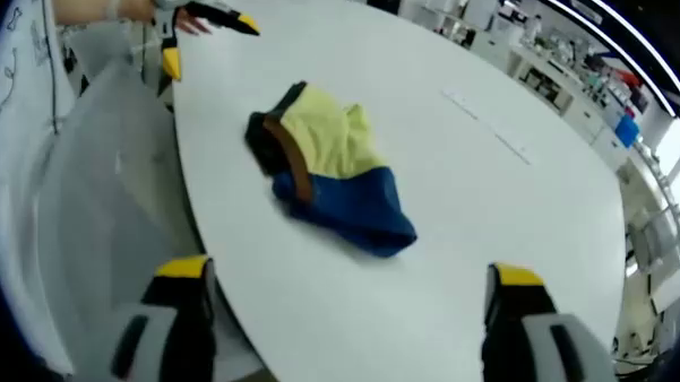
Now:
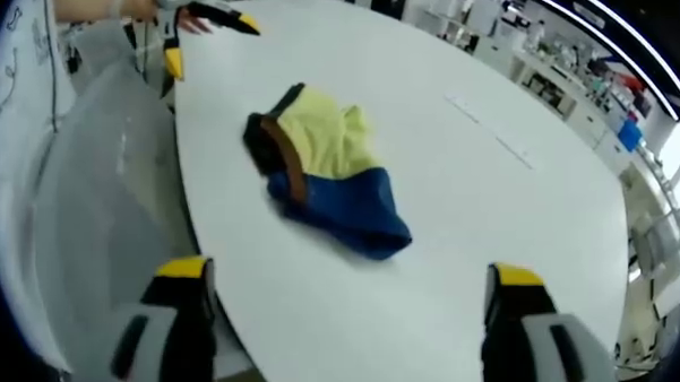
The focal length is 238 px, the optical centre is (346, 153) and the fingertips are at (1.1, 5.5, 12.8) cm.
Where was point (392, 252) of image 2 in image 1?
[397, 250]
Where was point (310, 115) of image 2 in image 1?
[313, 114]
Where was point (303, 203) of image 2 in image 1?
[309, 203]
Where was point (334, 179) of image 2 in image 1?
[339, 178]
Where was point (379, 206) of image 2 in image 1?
[385, 204]
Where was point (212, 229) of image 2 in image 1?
[214, 229]
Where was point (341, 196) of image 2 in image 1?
[346, 195]
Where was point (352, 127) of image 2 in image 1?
[355, 125]
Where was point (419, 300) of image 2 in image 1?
[423, 295]
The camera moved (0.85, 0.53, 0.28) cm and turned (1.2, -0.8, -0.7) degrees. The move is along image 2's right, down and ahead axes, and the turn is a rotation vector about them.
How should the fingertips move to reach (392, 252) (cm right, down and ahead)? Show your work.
Match in image 1: (397, 250)
Lens distortion: small
Without the rotation = (397, 250) rotated by (-1.2, 0.8, 0.7) degrees = (400, 257)
Shift in x = 400 - 392 = 8 px, too small to triangulate
Estimated depth ≈ 22.6 cm
Right of the camera ≈ 4.7 cm
Down from the camera ≈ 10.1 cm
From the fingertips = (right, down, depth) - fingertips = (4.7, 10.1, 22.6) - (1.1, 5.5, 12.8) = (3.6, 4.6, 9.8) cm
Is that point where the fingertips would close? no
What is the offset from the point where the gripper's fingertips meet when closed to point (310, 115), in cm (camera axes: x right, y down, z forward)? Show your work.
Match in image 1: (313, 114)
Lens distortion: small
Without the rotation = (313, 114) rotated by (-1.2, 0.8, 0.7) degrees = (317, 119)
Shift in x = 317 - 310 = 7 px, too small to triangulate
Estimated depth ≈ 31.2 cm
Right of the camera = (x - centre x) × depth / focal length = (310 - 346) × 31.2 / 238 = -4.7 cm
Down from the camera = (y - centre y) × depth / focal length = (115 - 153) × 31.2 / 238 = -5.0 cm
From the fingertips = (right, down, depth) - fingertips = (-4.7, -5.0, 31.2) - (1.1, 5.5, 12.8) = (-5.8, -10.5, 18.4) cm
Is that point where the fingertips would close? no
